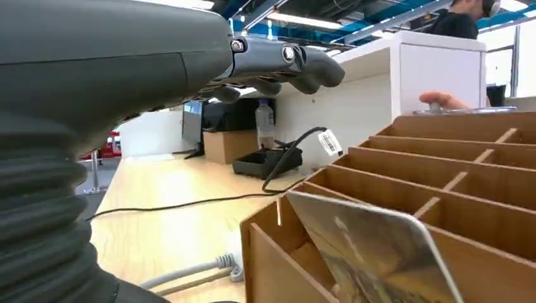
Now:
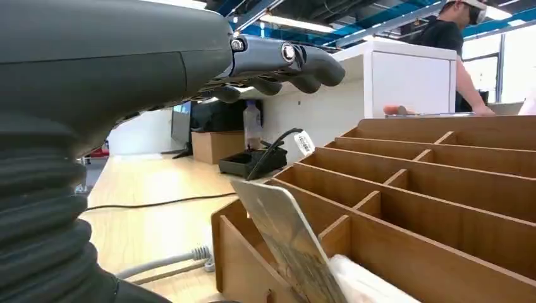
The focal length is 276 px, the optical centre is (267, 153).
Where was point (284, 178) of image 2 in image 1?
[318, 182]
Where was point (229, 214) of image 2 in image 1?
[258, 221]
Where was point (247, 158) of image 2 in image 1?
[261, 157]
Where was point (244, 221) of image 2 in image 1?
[275, 228]
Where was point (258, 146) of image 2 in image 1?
[272, 146]
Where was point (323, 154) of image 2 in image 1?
[360, 155]
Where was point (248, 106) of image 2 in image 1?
[261, 105]
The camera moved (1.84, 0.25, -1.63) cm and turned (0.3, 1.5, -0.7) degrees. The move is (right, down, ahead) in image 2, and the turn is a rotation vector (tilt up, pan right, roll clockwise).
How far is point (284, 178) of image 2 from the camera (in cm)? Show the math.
In image 1: (318, 182)
Lens distortion: small
Corrected for the turn = (318, 182) rotated by (-0.3, -1.5, 0.7) degrees = (310, 184)
Parallax in x = 310 - 284 = 26 px
Pixels from centre = 310 - 267 = 43 px
Depth = (focal length * move right - pixels from centre * move ahead) / parallax = (276 * 1.84 - 43 * (-1.63)) / 26 = (507.84 - (-70.09)) / 26 = 577.93 / 26 = 22.2 cm
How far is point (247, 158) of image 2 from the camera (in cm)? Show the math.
In image 1: (261, 157)
Lens distortion: small
Corrected for the turn = (261, 157) rotated by (-0.3, -1.5, 0.7) degrees = (254, 158)
Parallax in x = 254 - 247 = 7 px, too small to triangulate
Estimated depth ~ 69.9 cm
